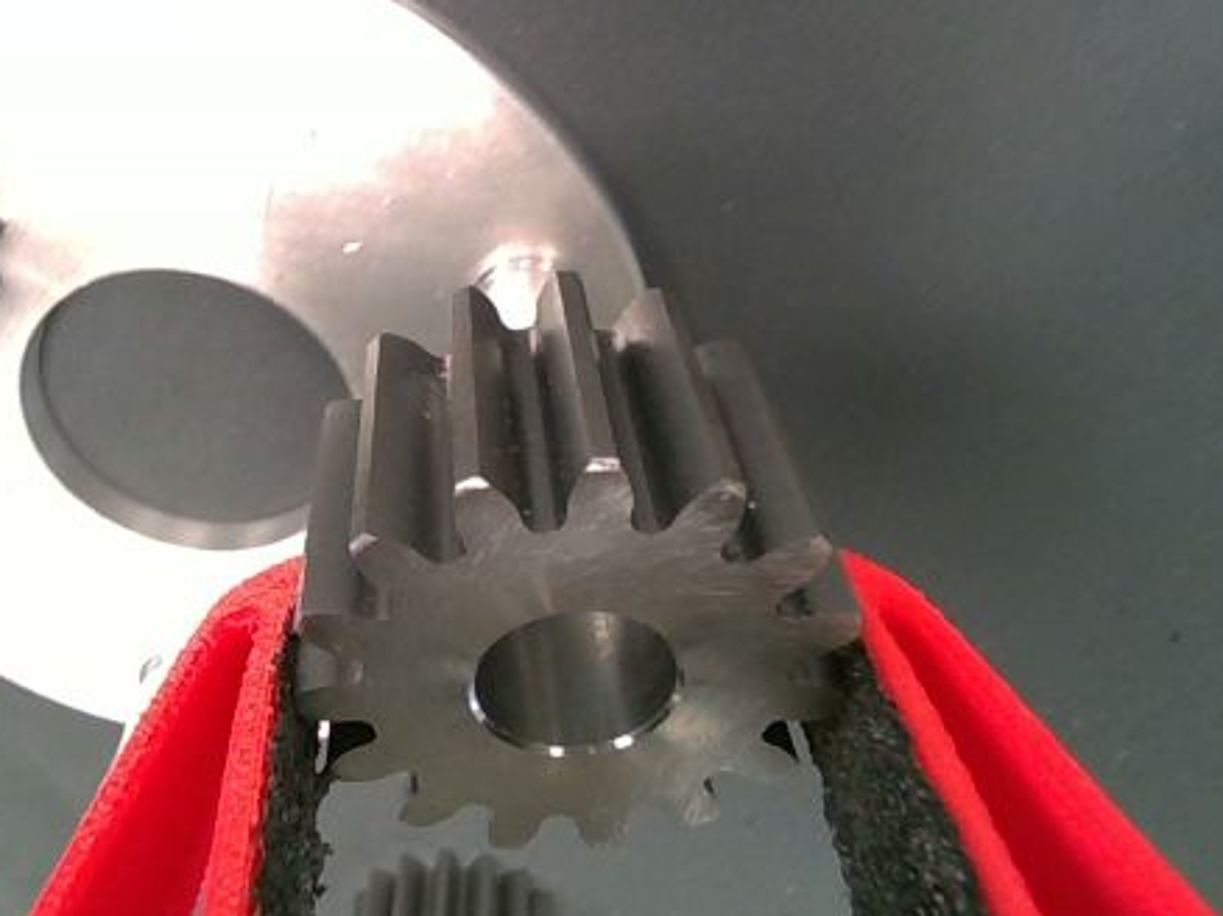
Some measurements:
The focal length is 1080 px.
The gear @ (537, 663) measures 40 mm across.
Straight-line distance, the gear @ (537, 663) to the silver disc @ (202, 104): 82 mm.
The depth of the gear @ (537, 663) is 89 mm.
